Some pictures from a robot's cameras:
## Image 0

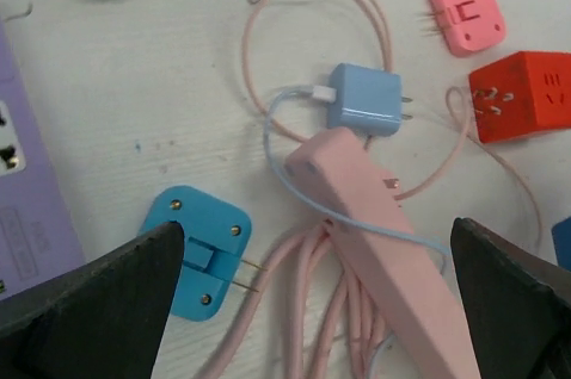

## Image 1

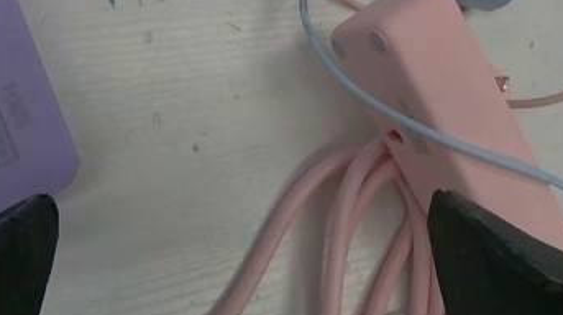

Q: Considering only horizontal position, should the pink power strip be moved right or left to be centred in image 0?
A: Left
